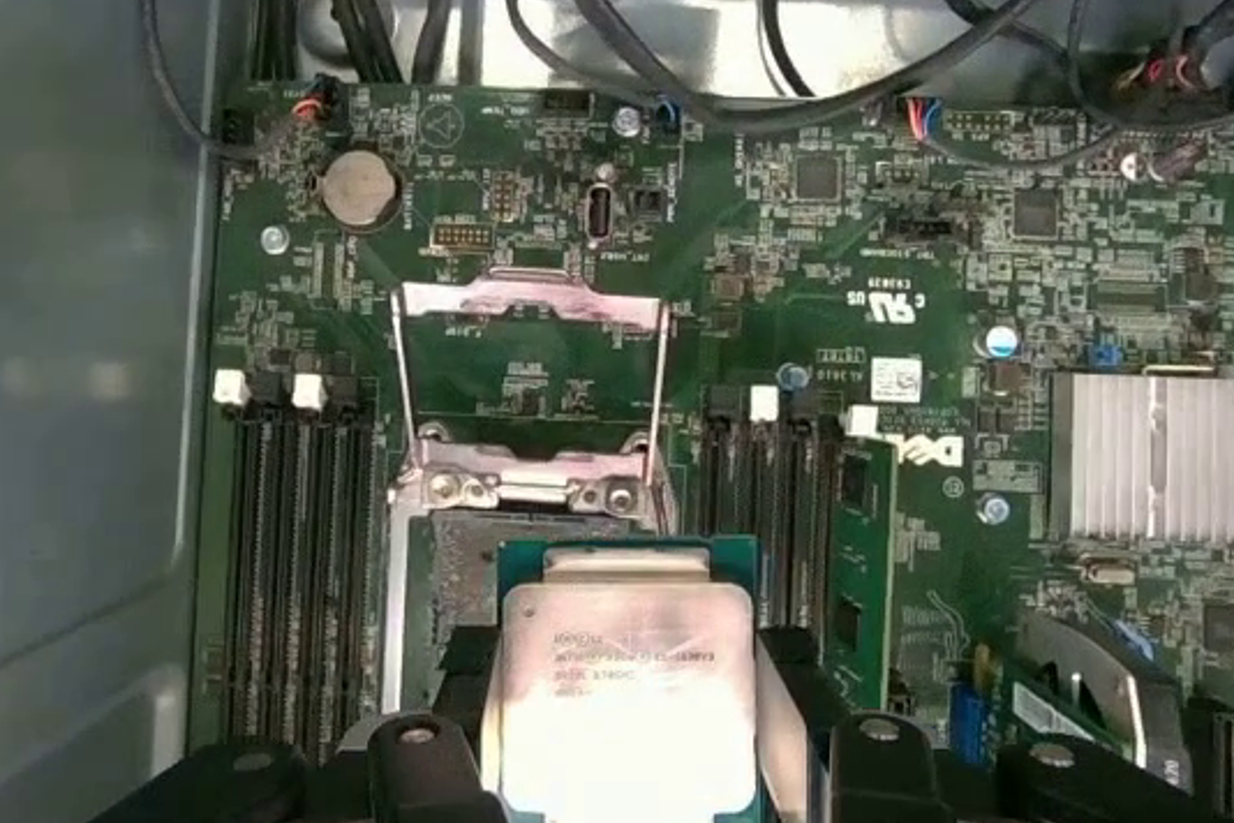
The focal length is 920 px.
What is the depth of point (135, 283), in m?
0.215
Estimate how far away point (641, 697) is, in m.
0.154
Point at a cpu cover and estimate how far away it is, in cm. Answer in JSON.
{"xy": [530, 292], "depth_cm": 24.6}
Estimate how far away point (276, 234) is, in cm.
24.8
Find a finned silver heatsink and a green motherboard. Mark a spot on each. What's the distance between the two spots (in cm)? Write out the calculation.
Finned silver heatsink: at (1149, 451), depth ≈ 22.5 cm
Green motherboard: at (934, 232), depth ≈ 23.6 cm
Gap across the image ≈ 7.4 cm
Depth gap = 23.6 - 22.5 = 1.1 cm
Total distance = √(gap across the image² + depth gap²) = √(7.4² + 1.1²) = 7.5 cm
